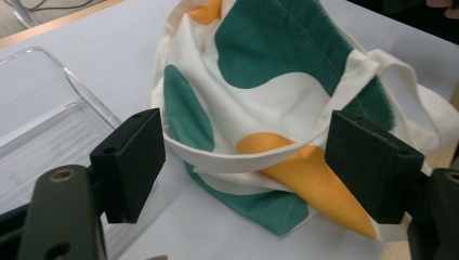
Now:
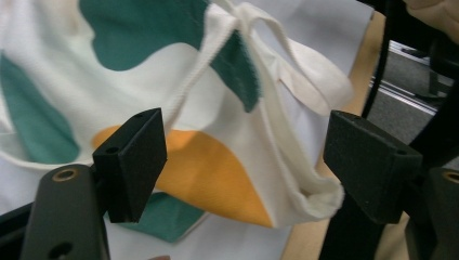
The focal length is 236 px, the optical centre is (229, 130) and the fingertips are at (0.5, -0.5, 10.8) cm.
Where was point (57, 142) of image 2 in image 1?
[199, 138]
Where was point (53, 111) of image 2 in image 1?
[204, 114]
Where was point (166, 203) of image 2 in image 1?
[280, 200]
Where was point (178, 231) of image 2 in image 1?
[287, 227]
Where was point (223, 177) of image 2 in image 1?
[338, 187]
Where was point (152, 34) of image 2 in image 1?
[273, 62]
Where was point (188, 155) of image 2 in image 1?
[313, 164]
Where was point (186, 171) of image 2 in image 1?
[312, 177]
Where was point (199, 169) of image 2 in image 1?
[322, 177]
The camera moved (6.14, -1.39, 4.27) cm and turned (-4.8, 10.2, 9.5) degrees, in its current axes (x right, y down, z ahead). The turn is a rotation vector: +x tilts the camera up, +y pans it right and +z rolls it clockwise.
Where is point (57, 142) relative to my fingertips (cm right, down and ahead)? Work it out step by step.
In image 1: (199, 138)
Lens distortion: small
With the camera's turn undone = (199, 138) rotated by (4.8, -10.2, -9.5) degrees = (155, 127)
Parallax in x = 155 − 57 = 98 px
Pixels from centre = 155 − 229 = -74 px
Depth = (focal length × move right − pixels from centre × move ahead) ÷ parallax = (236 × 6.14 − (-74) × 4.27) ÷ 98 = (1449.04 − (-315.98)) ÷ 98 = 1765.02 ÷ 98 = 18.0 cm
Right of the camera = (x − centre x) × depth ÷ focal length = (57 − 229) × 18.0 ÷ 236 = -13.1 cm
Down from the camera = (y − centre y) × depth ÷ focal length = (142 − 130) × 18.0 ÷ 236 = 0.9 cm
From the fingertips = (right, down, depth) − fingertips = (-13.1, 0.9, 18.0) − (0.5, -0.5, 10.8) = (-13.6, 1.4, 7.2) cm
If I closed now, would that point be between the fingertips? no
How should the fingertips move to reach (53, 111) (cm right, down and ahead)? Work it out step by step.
In image 1: (204, 114)
Lens distortion: small
With the camera's turn undone = (204, 114) rotated by (4.8, -10.2, -9.5) degrees = (156, 101)
Parallax in x = 156 − 53 = 103 px
Pixels from centre = 156 − 229 = -73 px
Depth = (focal length × move right − pixels from centre × move ahead) ÷ parallax = (236 × 6.14 − (-73) × 4.27) ÷ 103 = (1449.04 − (-311.71)) ÷ 103 = 1760.75 ÷ 103 = 17.1 cm
Right of the camera = (x − centre x) × depth ÷ focal length = (53 − 229) × 17.1 ÷ 236 = -12.8 cm
Down from the camera = (y − centre y) × depth ÷ focal length = (111 − 130) × 17.1 ÷ 236 = -1.4 cm
From the fingertips = (right, down, depth) − fingertips = (-12.8, -1.4, 17.1) − (0.5, -0.5, 10.8) = (-13.3, -0.9, 6.3) cm
If I closed now, would that point be between the fingertips? no
